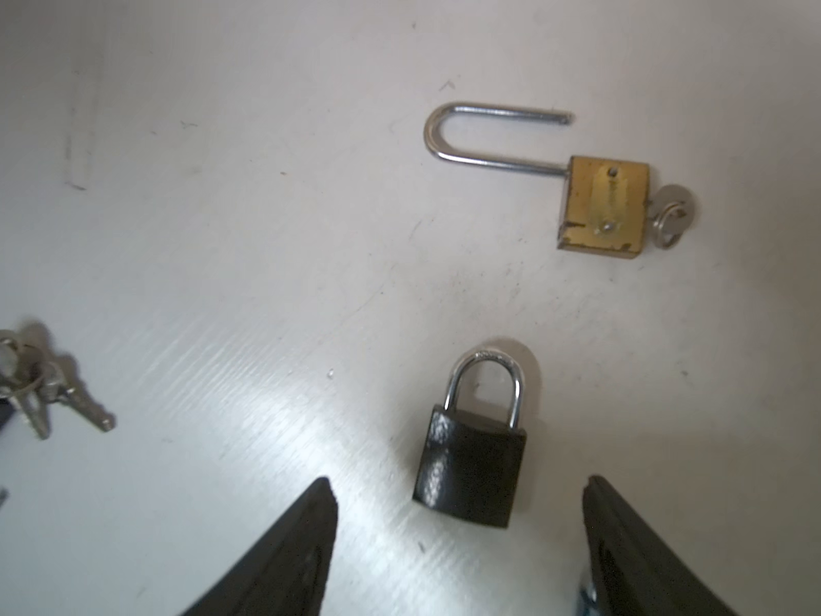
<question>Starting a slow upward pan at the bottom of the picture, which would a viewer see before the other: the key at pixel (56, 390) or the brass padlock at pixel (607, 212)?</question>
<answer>the key</answer>
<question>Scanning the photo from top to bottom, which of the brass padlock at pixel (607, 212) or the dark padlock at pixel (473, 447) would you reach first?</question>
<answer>the brass padlock</answer>
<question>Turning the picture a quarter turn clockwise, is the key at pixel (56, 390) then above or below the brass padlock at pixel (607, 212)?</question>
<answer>above</answer>
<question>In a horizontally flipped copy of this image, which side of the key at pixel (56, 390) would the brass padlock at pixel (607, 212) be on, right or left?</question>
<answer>left</answer>
